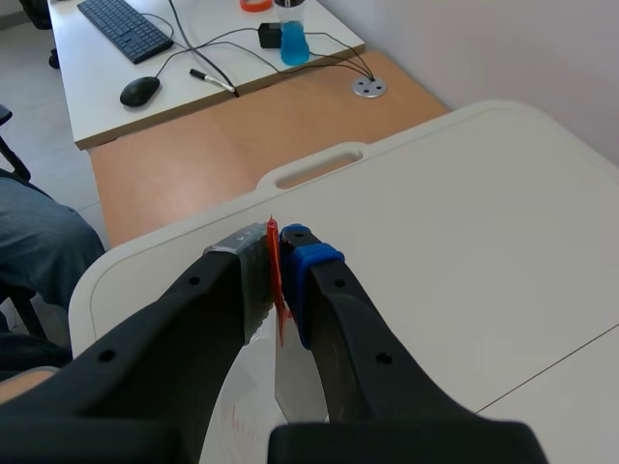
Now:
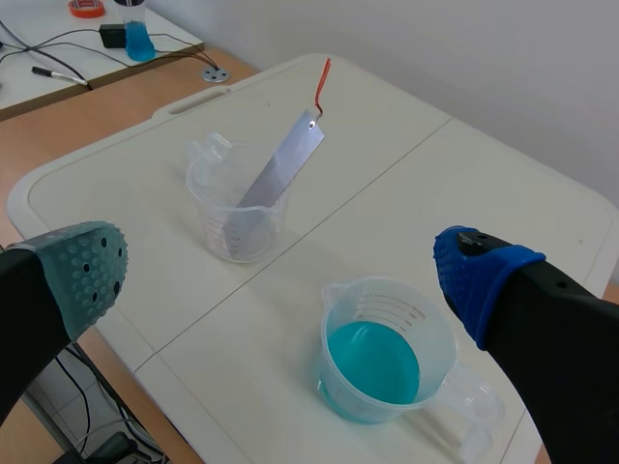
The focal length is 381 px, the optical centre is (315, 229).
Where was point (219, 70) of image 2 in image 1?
[374, 81]
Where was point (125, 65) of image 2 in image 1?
[275, 69]
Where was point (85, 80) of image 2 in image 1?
[233, 87]
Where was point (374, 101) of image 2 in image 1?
[575, 199]
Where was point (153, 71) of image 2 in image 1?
[302, 77]
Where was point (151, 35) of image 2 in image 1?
[309, 34]
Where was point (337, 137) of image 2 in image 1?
[498, 261]
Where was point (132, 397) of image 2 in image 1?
out of view
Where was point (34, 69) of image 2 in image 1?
[192, 71]
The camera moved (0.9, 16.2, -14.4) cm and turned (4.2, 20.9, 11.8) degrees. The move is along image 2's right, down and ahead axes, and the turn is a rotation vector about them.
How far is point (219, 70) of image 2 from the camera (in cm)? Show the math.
In image 1: (374, 81)
Lens distortion: small
Corrected for the turn = (374, 81) rotated by (-4.2, -20.9, -11.8) degrees = (205, 115)
Shift in y = 115 − 70 = 45 px
Pixels from centre = 115 − 229 = -114 px
Depth = (focal length × move down − pixels from centre × move ahead) / shift = (381 × 16.2 − (-114) × (-14.4)) / 45 = (6172.2 − 1641.6) / 45 = 4530.6 / 45 = 100.7 cm
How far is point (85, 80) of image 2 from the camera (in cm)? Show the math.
In image 1: (233, 87)
Lens distortion: small
Corrected for the turn = (233, 87) rotated by (-4.2, -20.9, -11.8) degrees = (41, 134)
Shift in y = 134 − 80 = 54 px
Pixels from centre = 134 − 229 = -95 px
Depth = (focal length × move down − pixels from centre × move ahead) / shift = (381 × 16.2 − (-95) × (-14.4)) / 54 = (6172.2 − 1368) / 54 = 4804.2 / 54 = 89.0 cm
